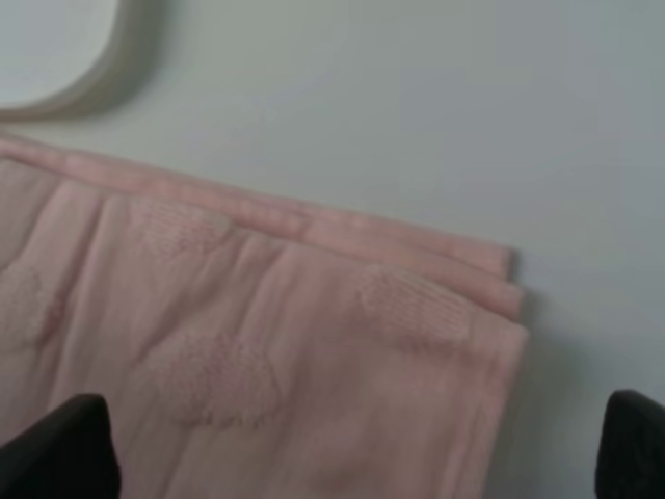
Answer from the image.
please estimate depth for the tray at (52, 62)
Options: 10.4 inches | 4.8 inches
10.4 inches
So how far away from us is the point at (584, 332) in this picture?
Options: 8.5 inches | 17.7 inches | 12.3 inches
8.5 inches
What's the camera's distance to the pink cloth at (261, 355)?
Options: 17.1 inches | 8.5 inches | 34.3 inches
8.5 inches
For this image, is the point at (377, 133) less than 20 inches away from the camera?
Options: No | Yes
Yes
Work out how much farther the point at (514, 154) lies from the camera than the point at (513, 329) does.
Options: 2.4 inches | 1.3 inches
1.3 inches
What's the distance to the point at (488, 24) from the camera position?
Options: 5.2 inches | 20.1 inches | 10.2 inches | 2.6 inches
10.2 inches
